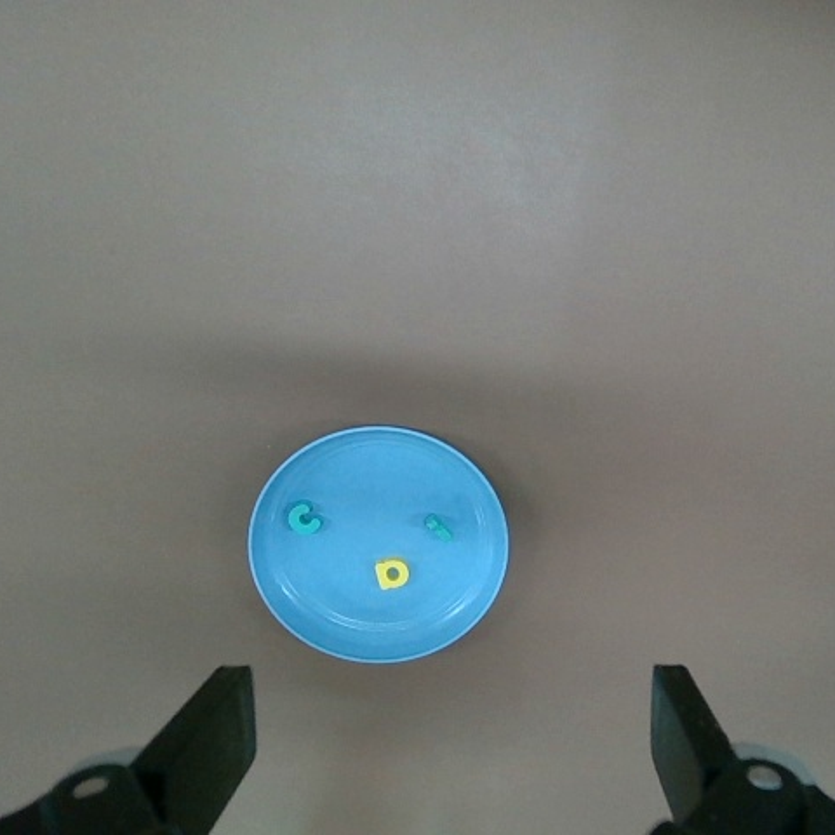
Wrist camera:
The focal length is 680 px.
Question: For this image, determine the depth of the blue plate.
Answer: 537 mm

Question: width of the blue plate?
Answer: 197 mm

